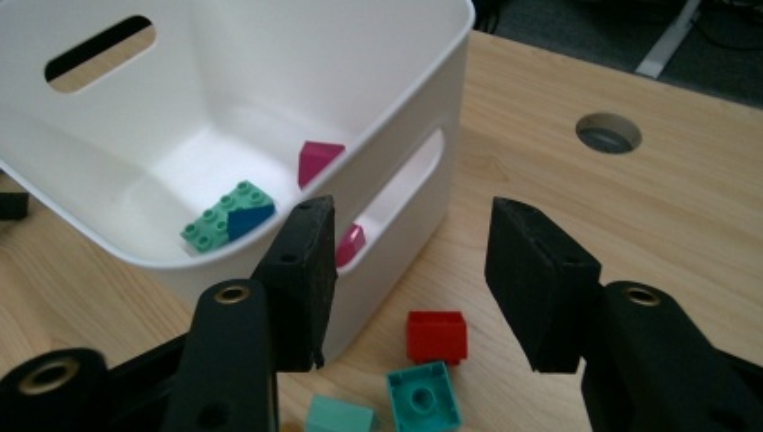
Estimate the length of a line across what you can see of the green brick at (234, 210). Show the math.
Physical span ≈ 6.1 cm
Edges: (193, 244), (262, 189)
Span in pixels = sqrt((262 - 193)^2 + (244 - 189)^2) = 88 px
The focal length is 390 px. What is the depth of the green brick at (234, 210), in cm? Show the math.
Distance = focal length * physical span / span in pixels = 390 * 6.1 / 88 = 27.0 cm
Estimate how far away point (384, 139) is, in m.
0.139
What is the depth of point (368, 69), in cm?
25.6
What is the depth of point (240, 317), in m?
0.063
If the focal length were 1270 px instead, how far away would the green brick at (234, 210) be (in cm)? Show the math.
Distance = focal length * physical span / span in pixels = 1270 * 6.1 / 88 = 88.0 cm
